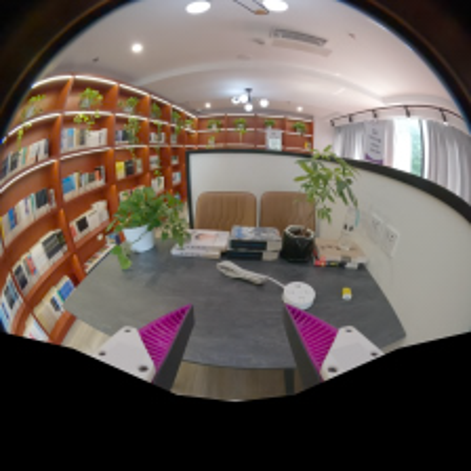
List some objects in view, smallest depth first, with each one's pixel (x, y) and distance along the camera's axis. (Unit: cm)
- white wall socket: [392, 238]; 47.6 cm
- white round power strip: [299, 295]; 50.5 cm
- green potted plant: [139, 213]; 67.5 cm
- black plant pot: [297, 249]; 67.8 cm
- book: [261, 238]; 72.4 cm
- white plant pot: [139, 238]; 73.6 cm
- brown wooden chair: [217, 211]; 123.3 cm
- brown wooden chair: [278, 209]; 124.5 cm
- green potted plant: [129, 106]; 168.7 cm
- green potted plant: [297, 127]; 401.9 cm
- green potted plant: [270, 123]; 411.0 cm
- green potted plant: [215, 125]; 428.5 cm

